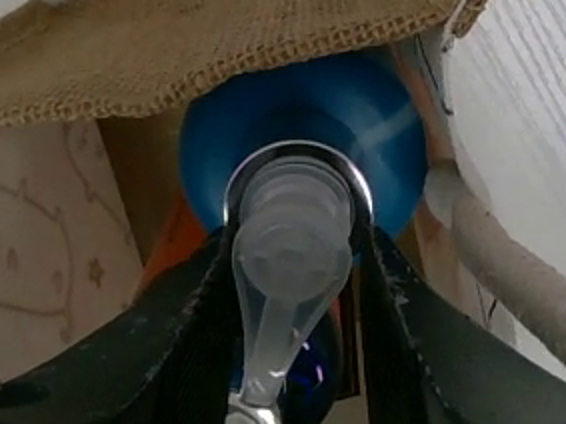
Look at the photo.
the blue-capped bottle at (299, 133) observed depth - 159 mm
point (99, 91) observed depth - 163 mm
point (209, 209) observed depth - 175 mm
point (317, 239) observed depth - 132 mm
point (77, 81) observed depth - 174 mm
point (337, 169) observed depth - 148 mm
